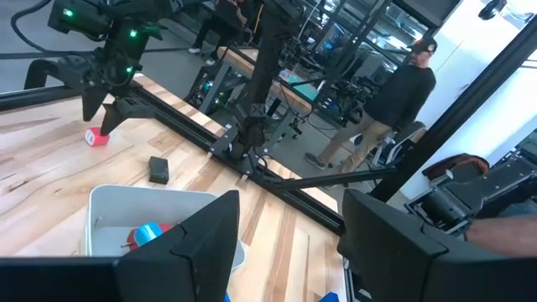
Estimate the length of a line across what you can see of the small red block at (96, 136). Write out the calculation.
Real size ≈ 4.2 cm
Opposite edges: (85, 136), (108, 136)
Size in pixels = 108 - 85 = 23 px
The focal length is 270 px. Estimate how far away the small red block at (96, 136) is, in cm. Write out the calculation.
Depth = focal length · real size / size in pixels = 270 · 4.2 / 23 = 49.3 cm
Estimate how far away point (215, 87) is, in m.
2.080
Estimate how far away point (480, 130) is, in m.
3.716
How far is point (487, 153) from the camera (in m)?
3.723
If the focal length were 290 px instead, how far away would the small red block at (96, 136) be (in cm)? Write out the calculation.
Depth = focal length · real size / size in pixels = 290 · 4.2 / 23 = 53.0 cm
